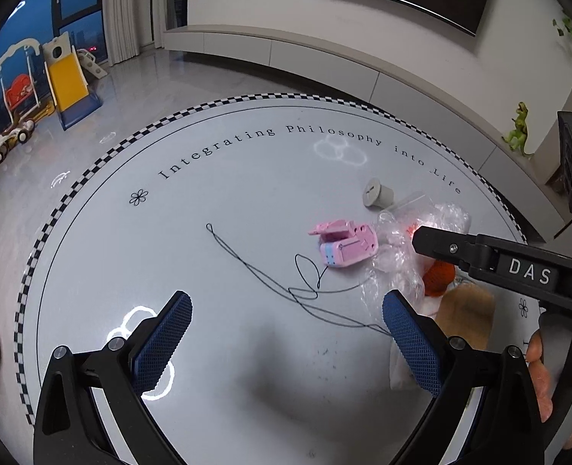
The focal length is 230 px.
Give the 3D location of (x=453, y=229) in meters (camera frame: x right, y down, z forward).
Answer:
(0.127, -0.003, 0.146)

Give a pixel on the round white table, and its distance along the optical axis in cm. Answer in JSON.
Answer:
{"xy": [249, 188], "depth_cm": 24.3}

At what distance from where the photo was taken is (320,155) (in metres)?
0.29

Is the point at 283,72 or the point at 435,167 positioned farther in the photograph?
the point at 283,72

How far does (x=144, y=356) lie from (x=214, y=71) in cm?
197.5

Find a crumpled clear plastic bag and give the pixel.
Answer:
[397,249]

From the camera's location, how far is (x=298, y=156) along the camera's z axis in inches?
11.09

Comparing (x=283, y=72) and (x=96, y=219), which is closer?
(x=96, y=219)

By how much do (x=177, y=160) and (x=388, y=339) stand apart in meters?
0.29

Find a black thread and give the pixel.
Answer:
[272, 280]

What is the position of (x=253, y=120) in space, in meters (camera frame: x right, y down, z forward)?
(-0.049, -0.165, 0.319)

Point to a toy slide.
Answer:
[68,82]

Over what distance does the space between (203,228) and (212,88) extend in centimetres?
146.8

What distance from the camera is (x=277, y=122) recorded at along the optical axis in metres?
0.32

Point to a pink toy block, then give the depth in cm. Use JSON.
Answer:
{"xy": [344, 245], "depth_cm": 17.7}

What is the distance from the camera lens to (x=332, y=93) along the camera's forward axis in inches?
50.97

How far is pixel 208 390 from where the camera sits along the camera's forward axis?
0.445ft

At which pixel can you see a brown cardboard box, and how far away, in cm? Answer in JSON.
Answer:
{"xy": [466, 314], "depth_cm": 13.9}

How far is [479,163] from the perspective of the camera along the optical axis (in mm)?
781

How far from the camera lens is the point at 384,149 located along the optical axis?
0.32 metres

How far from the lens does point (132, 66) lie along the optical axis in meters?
1.67

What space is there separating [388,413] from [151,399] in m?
0.19
